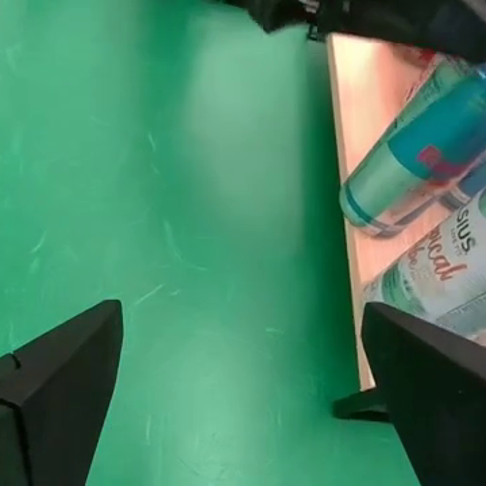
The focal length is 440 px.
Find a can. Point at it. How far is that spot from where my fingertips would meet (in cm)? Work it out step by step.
Where the fingertips would meet: at (245, 320), depth: about 10.9 cm
Can: at (473, 101), depth: about 20.8 cm
Forward = object depth - fingertip depth = 20.8 - 10.9 = 9.9 cm
Right of the fingertips: about 11.9 cm
Down from the fingertips: about -8.7 cm
Straight-line distance = sqrt(forward^2 + right^2 + down^2) = sqrt(9.9^2 + 11.9^2 + (-8.7)^2) = 17.8 cm
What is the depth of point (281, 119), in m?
0.42
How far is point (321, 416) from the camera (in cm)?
28.8
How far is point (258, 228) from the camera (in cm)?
35.2
